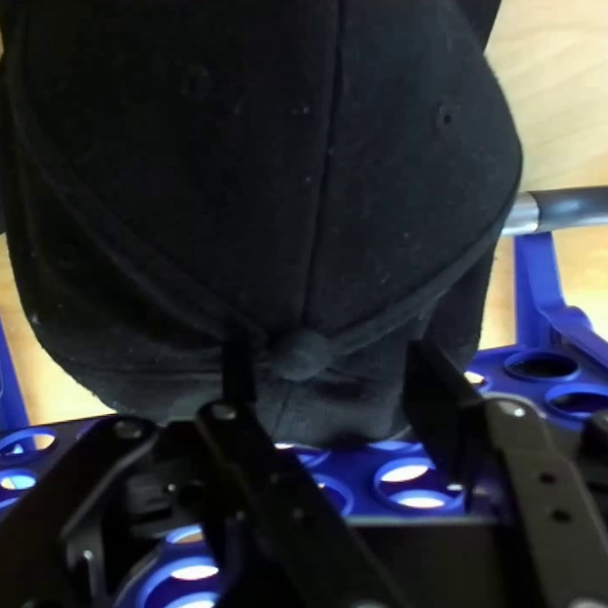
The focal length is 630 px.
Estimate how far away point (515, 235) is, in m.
0.280
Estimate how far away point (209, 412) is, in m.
0.122
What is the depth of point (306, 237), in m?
0.155
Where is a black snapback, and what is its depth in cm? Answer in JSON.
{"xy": [259, 143], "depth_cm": 15.1}
